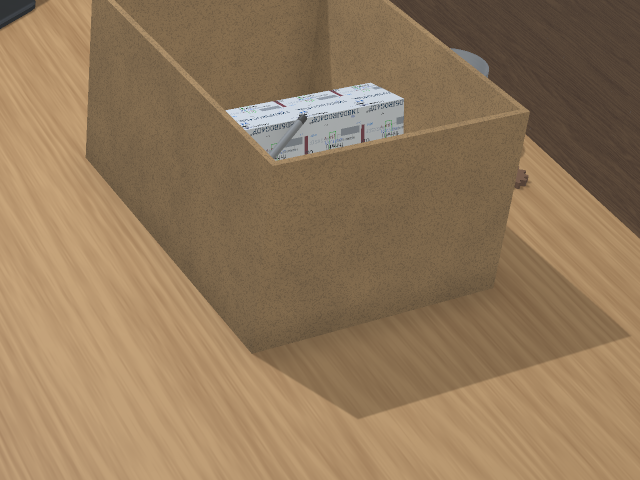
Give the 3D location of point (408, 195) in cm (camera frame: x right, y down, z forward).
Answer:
(8.8, -4.4, 166.0)

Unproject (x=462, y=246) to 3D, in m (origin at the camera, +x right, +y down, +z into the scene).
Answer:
(0.149, 0.007, 1.744)

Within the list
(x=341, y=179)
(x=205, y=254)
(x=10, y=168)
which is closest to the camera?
(x=341, y=179)

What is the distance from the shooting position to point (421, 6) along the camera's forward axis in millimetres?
4457

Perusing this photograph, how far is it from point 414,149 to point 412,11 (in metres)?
2.848

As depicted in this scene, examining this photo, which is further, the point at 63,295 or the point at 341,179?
the point at 63,295

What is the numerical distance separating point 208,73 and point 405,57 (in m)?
0.249

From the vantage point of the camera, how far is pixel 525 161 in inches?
80.46

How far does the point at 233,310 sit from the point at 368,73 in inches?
15.20

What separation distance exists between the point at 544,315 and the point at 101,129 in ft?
1.760

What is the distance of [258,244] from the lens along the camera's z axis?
1.601m

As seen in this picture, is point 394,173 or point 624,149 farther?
point 624,149

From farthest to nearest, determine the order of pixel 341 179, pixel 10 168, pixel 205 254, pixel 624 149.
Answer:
pixel 624 149 → pixel 10 168 → pixel 205 254 → pixel 341 179

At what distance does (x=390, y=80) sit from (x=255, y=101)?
20.5 centimetres

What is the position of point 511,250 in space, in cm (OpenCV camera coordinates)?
(21.5, 1.2, 187.4)

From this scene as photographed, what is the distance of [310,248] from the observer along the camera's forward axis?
1.627 meters

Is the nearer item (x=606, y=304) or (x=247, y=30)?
(x=606, y=304)

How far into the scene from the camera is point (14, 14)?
2196 millimetres

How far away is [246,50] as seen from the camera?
1.967m

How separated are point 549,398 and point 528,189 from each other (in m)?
0.397

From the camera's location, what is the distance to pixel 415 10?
443.2 cm

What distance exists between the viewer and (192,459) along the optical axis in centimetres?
152.4

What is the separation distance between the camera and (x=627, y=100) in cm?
413.9
